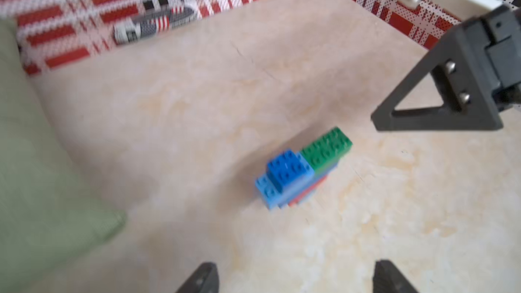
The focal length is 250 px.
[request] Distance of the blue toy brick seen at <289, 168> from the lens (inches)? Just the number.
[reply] 10.4
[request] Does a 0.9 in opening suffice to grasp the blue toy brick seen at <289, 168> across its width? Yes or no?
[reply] no
